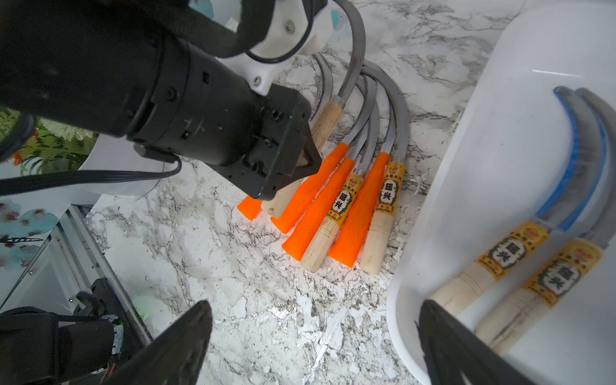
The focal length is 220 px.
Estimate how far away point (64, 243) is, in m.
0.439
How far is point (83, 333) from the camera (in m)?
0.290
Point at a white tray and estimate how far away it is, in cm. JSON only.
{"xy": [503, 163], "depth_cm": 24.5}
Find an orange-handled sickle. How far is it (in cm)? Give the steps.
Position in the image: (296, 245)
Edge pixels: (290, 254), (345, 158)
Apparent size = sqrt((345 - 290)**2 + (254 - 158)**2) = 111 px
Actual size ~ 14.2 cm
Depth = focal length * actual size / apparent size = 220 * 14.2 / 111 = 28.1 cm
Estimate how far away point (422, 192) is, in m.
0.265
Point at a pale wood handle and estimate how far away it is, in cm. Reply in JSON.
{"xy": [328, 230], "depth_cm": 26.3}
